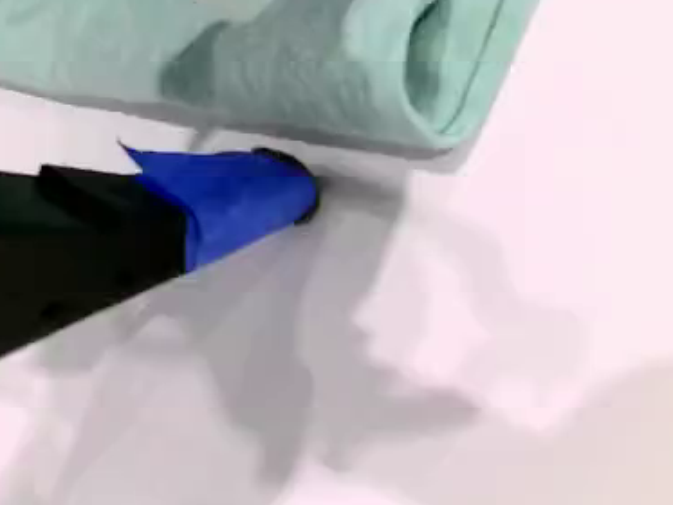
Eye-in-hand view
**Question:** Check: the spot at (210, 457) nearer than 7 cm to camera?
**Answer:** No.

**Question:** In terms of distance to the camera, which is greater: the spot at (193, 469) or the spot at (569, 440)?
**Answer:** The spot at (193, 469).

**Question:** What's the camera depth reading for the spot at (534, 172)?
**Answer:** 10.4 cm.

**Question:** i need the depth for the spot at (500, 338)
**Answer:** 10.6 cm.

